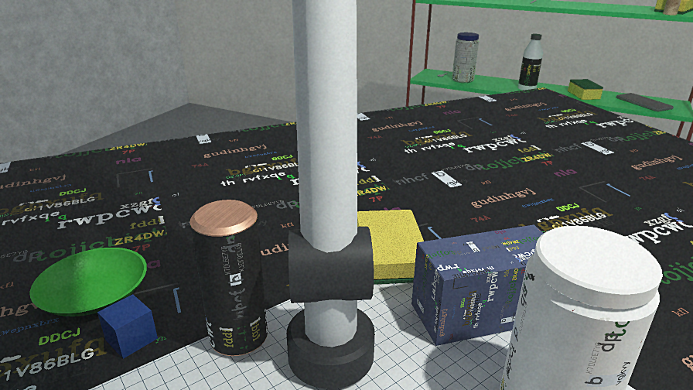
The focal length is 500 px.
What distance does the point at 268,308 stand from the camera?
1.659 ft

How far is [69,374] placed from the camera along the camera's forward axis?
0.430m

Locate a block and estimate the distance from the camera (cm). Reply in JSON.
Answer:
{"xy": [128, 326], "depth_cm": 43.8}

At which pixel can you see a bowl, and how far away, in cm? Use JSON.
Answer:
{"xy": [88, 282], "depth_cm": 53.4}

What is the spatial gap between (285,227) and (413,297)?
0.211m

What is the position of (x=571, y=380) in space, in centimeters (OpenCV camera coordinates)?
(14.7, 12.1, 32.8)

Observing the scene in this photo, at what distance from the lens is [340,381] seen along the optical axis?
40.8 cm

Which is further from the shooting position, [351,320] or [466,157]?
[466,157]

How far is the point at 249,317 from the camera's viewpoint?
428 mm

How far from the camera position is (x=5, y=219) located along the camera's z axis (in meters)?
0.654

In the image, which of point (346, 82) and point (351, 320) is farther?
point (351, 320)

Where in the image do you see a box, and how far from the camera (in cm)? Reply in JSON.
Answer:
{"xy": [471, 282], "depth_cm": 43.2}

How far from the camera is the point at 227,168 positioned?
79.5cm

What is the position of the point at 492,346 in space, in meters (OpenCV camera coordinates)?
(0.133, 0.138, 0.459)

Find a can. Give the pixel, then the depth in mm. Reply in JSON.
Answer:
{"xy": [230, 275], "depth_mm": 401}

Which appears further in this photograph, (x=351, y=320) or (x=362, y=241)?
(x=351, y=320)

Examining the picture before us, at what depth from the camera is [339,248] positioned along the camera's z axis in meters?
0.372

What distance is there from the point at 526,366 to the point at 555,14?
8.400 feet

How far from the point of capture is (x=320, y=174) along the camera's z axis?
1.170 ft

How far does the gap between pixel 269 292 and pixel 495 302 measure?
228 mm

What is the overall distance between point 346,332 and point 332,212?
0.358ft
